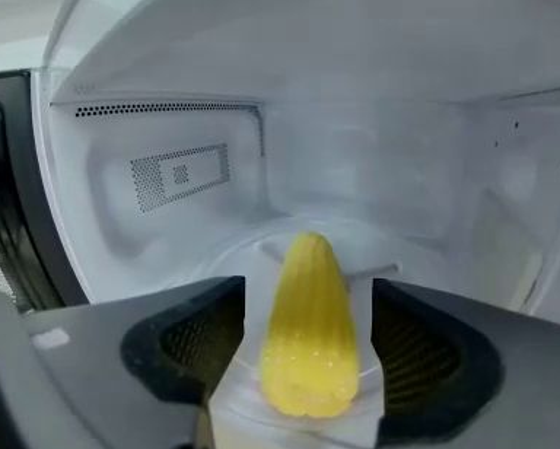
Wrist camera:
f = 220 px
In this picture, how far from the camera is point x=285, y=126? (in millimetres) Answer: 326 millimetres.
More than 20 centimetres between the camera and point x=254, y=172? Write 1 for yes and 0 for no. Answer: 1
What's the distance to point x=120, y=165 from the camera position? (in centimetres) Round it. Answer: 17 centimetres.
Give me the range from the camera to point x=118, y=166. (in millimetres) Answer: 173 millimetres.
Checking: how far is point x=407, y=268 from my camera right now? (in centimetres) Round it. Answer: 22 centimetres.
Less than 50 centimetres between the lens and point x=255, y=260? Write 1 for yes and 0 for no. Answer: 1
